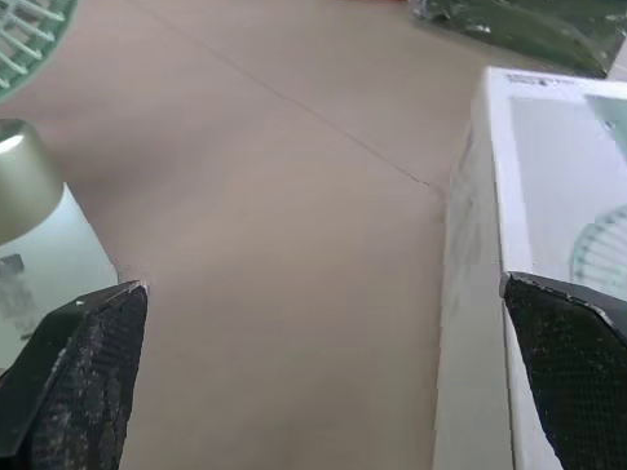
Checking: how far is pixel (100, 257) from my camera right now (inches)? 9.2
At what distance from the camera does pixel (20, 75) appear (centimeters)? 21.9
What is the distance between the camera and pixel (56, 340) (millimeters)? 67
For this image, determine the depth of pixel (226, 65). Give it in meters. 0.450
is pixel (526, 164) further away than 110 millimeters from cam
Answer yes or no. yes
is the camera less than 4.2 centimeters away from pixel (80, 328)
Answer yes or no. no
